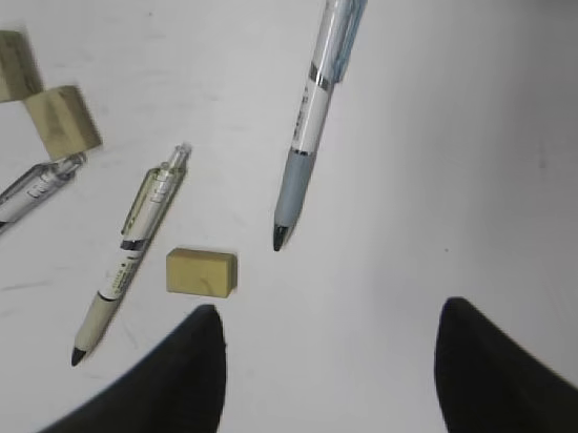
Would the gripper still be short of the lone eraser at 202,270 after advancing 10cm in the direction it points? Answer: Yes
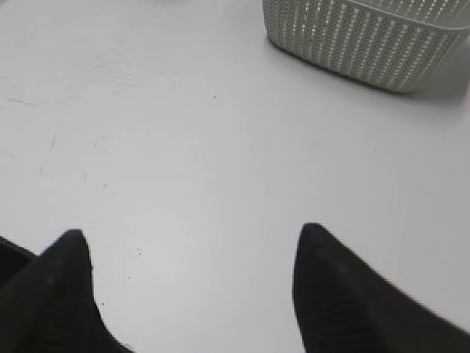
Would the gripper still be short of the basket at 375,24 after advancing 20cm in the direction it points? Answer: Yes
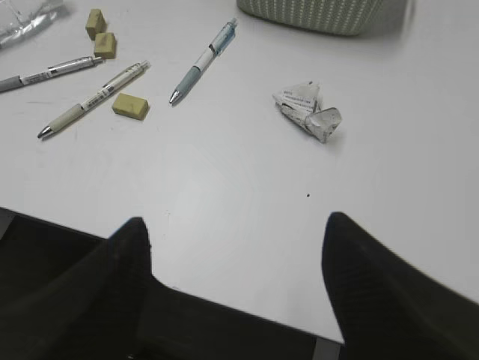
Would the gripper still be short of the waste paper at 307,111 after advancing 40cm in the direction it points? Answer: No
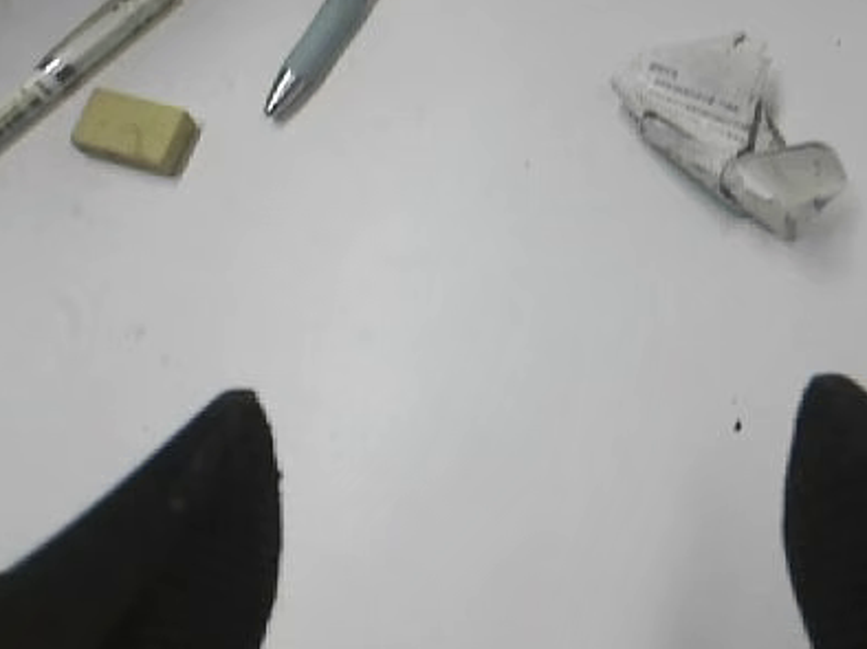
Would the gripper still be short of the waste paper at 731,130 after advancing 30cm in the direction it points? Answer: No
